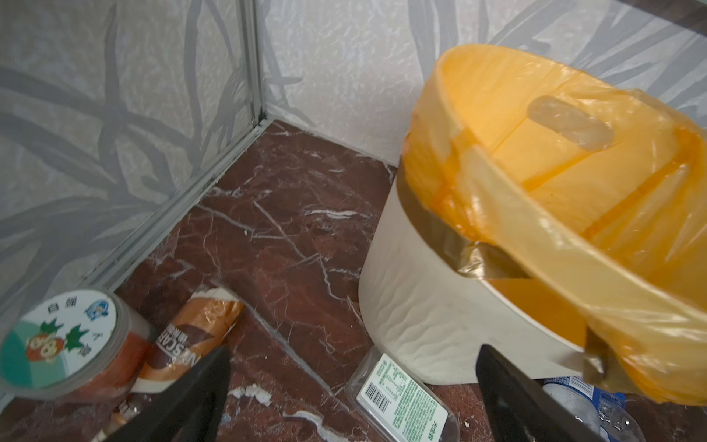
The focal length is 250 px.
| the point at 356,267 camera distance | 16 inches |
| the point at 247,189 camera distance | 18 inches |
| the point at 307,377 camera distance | 12 inches |
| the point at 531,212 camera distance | 4 inches |
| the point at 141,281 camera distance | 13 inches |
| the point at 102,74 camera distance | 12 inches |
